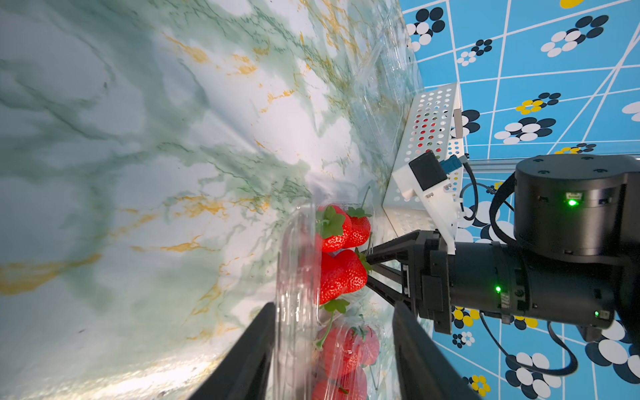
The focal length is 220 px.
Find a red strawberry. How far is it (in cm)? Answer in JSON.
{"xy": [361, 227], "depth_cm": 24.0}
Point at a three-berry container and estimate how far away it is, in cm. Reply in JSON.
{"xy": [330, 336], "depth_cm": 22.3}
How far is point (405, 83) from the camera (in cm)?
43.4
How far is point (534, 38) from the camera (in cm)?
44.1
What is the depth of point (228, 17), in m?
0.145
